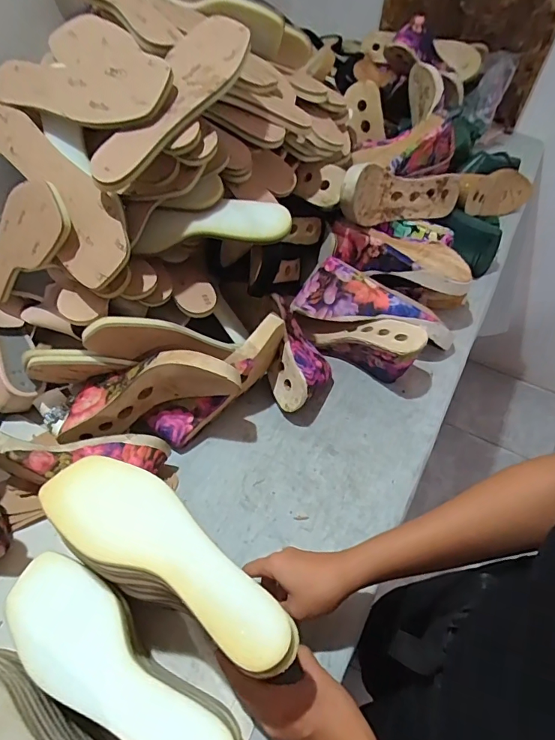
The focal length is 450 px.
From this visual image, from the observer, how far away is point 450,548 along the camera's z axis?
14.90 inches

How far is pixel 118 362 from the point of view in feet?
1.851

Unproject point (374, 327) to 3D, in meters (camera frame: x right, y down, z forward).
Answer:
(0.138, -0.058, 0.652)

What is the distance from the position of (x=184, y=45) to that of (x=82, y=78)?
12.3 cm

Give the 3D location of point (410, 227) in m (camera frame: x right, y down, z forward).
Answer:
(0.211, -0.223, 0.741)

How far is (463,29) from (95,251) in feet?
3.880

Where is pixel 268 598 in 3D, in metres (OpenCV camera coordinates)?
(-0.007, 0.175, 0.331)

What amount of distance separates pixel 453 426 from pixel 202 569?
1354 mm

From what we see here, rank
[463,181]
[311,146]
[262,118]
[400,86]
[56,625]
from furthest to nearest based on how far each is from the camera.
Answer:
1. [400,86]
2. [463,181]
3. [311,146]
4. [262,118]
5. [56,625]

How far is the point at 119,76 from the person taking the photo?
497mm

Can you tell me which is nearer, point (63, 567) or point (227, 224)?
point (63, 567)

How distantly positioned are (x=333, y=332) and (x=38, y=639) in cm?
51.6

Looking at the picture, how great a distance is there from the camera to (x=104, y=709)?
0.327 meters

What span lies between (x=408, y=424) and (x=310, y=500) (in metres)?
0.183

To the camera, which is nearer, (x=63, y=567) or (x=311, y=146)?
(x=63, y=567)

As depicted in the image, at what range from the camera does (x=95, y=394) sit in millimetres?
555

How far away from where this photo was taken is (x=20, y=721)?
0.910ft

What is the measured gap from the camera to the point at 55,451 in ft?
1.681

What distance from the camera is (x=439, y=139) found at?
0.758 meters

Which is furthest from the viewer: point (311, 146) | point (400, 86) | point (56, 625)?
point (400, 86)

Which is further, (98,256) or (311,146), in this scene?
(311,146)

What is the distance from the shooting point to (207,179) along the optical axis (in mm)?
554

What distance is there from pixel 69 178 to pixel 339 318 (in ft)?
1.263
